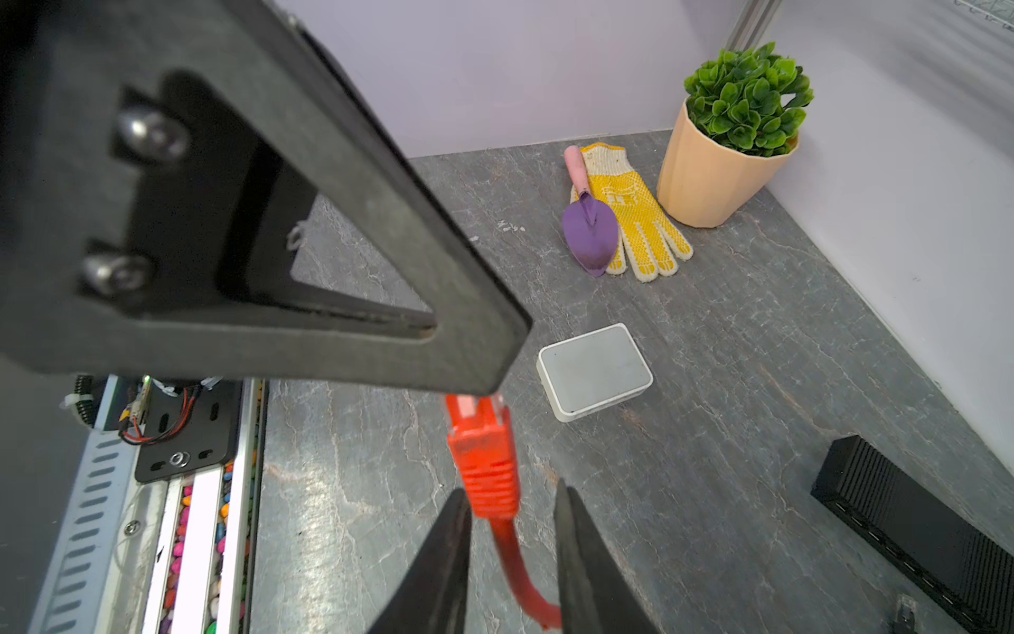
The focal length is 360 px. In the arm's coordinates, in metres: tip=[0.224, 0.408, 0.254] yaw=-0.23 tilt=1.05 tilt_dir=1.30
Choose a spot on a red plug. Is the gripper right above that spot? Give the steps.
Red plug: at (483, 460)
Going straight down, the gripper lands at: (508, 508)
Error right in the image ≈ -0.006 m
Error up in the image ≈ 0.006 m
Image right, in the arm's axes = (cos(yaw), sin(yaw)) = (cos(-0.23), sin(-0.23)) = (0.974, -0.228)
Image up, in the arm's axes = (-sin(yaw), cos(yaw)) = (0.228, 0.974)
Move = error right × image right + error up × image up = -0.006 × (0.974, -0.228) + 0.006 × (0.228, 0.974) = (-0.004, 0.007) m
Goal = tip + move = (0.224, 0.408) + (-0.004, 0.007) = (0.220, 0.415) m
Distance to move = √((-0.004)² + 0.007²) = 0.008 m
Lined up (within 0.02 m)? 0.008 < 0.02, so yes
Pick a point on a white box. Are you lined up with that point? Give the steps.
White box: at (595, 370)
Going straight down, the gripper lands at: (508, 508)
Error right in the image ≈ 0.105 m
Error up in the image ≈ 0.136 m
Image right, in the arm's axes = (cos(yaw), sin(yaw)) = (cos(-0.23), sin(-0.23)) = (0.974, -0.228)
Image up, in the arm's axes = (-sin(yaw), cos(yaw)) = (0.228, 0.974)
Move = error right × image right + error up × image up = 0.105 × (0.974, -0.228) + 0.136 × (0.228, 0.974) = (0.133, 0.109) m
Goal = tip + move = (0.224, 0.408) + (0.133, 0.109) = (0.357, 0.517) m
Distance to move = √(0.133² + 0.109²) = 0.172 m
Lined up (within 0.02 m)? 0.172 ≥ 0.02, so no
